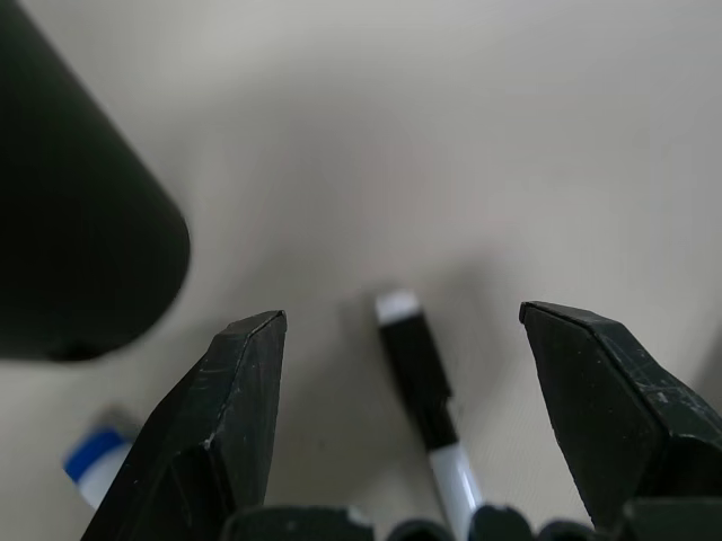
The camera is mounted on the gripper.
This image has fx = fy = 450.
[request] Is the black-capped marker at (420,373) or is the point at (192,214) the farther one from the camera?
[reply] point at (192,214)
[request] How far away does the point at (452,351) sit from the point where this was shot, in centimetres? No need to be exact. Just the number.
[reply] 13
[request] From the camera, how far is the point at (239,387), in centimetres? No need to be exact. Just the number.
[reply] 7
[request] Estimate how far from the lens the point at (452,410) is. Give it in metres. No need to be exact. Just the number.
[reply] 0.13
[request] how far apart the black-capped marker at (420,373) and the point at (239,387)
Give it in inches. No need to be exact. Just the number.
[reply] 3
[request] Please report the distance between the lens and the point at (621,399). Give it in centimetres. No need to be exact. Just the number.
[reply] 7
